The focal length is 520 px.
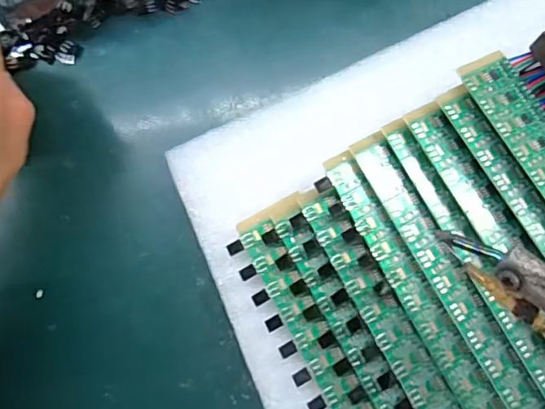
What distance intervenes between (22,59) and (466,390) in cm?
26.9

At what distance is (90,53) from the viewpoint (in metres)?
0.29

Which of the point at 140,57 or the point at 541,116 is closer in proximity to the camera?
the point at 541,116

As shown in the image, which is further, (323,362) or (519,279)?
(323,362)

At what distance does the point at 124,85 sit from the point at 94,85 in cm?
1.6

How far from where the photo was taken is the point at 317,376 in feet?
0.76

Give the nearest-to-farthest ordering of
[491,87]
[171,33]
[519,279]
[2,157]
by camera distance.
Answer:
[519,279]
[491,87]
[2,157]
[171,33]

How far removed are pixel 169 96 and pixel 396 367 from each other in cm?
17.1

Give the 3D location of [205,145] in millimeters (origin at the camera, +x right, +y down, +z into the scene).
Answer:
(-31, -30, 255)

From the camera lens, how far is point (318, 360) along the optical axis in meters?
0.23

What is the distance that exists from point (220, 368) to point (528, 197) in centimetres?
15.6

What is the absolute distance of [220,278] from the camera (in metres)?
0.25

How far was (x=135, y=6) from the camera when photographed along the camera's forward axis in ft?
0.92

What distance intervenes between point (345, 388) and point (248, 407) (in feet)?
0.15

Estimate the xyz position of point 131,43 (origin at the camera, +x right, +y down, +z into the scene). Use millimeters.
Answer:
(-76, -89, 285)

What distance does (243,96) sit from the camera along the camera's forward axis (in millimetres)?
272

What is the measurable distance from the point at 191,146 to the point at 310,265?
0.264 feet

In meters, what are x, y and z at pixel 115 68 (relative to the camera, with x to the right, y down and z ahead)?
(-0.083, -0.075, 0.285)

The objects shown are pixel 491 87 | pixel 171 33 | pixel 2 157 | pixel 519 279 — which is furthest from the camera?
pixel 171 33

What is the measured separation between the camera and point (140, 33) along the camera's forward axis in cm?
28.5

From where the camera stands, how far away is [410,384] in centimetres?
21.8

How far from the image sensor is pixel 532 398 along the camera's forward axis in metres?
0.21

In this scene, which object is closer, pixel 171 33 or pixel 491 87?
pixel 491 87
